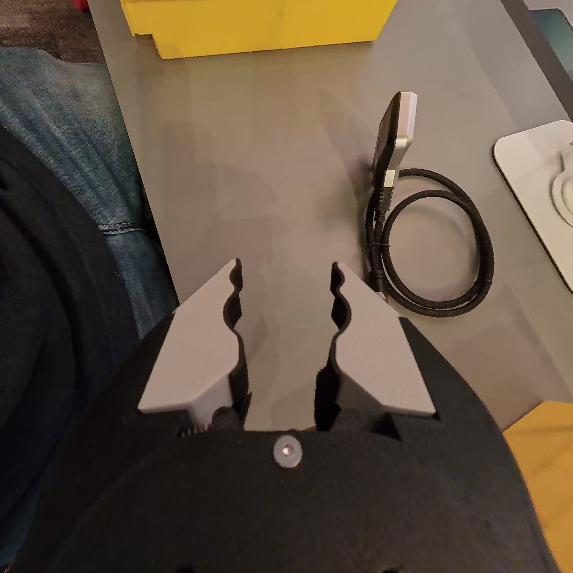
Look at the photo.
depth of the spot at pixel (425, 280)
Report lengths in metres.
About 0.254 metres.
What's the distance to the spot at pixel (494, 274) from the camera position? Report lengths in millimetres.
I'd estimate 271 millimetres.
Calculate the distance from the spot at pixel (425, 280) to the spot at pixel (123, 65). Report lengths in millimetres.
Just about 379 millimetres.
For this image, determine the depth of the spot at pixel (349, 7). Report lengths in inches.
The camera is 10.5 inches from the spot at pixel (349, 7).
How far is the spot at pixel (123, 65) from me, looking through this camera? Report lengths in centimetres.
I'd say 24.3 centimetres.
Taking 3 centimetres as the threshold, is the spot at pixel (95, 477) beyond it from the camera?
yes
